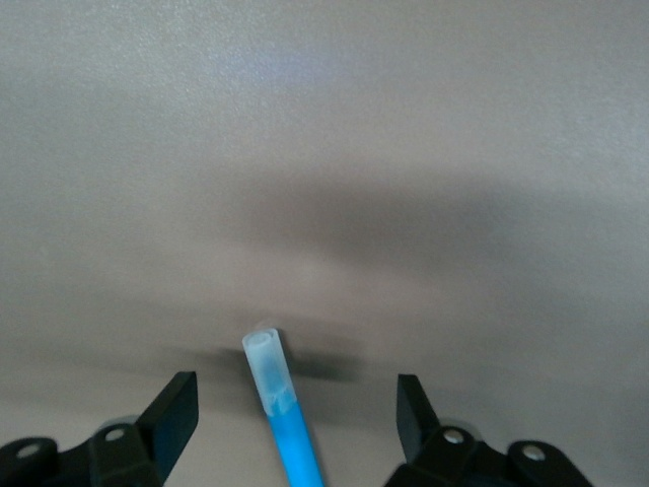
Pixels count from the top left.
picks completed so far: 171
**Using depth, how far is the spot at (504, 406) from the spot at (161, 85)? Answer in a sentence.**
My estimate is 0.196 metres.

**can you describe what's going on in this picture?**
a plain greyish surface with soft, blurry shadows fills most of the view. two black gripper fingers poke in from the bottom corners, and a bright blue stick-like object with a pale, see-through-looking end sits between them.

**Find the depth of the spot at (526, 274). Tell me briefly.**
Looks like 0.160 metres.

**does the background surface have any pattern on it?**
no, it's plain grey with just a fine grain and some soft shadows.

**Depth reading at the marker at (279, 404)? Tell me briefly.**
Estimated at 0.167 metres.

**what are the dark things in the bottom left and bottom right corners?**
the gripper's fingers

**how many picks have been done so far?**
171 picks have been completed so far.

